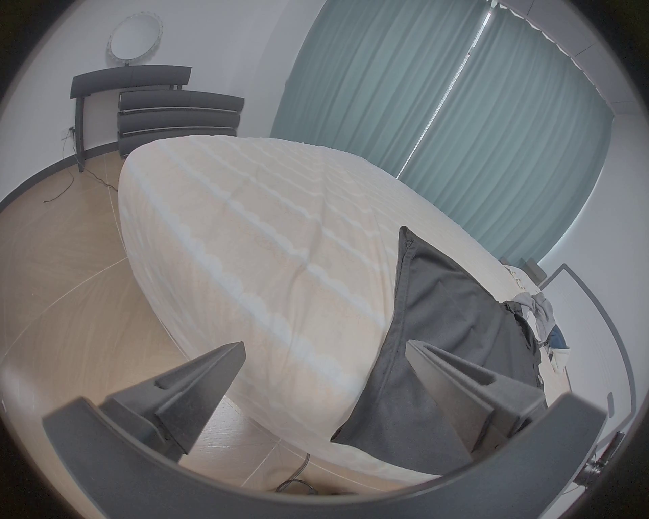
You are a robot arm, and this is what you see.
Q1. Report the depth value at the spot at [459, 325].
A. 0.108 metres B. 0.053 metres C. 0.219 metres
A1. C. 0.219 metres

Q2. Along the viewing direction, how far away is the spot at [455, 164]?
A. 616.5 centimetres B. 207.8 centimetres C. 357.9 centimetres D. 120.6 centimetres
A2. D. 120.6 centimetres

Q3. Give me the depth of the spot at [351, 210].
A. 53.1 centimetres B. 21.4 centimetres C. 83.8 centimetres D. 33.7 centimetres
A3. D. 33.7 centimetres

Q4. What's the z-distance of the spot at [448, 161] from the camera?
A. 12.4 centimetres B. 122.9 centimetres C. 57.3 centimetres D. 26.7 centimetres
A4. B. 122.9 centimetres

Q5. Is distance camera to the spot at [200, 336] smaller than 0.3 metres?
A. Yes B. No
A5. A. Yes

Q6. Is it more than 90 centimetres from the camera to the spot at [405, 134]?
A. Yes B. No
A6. A. Yes

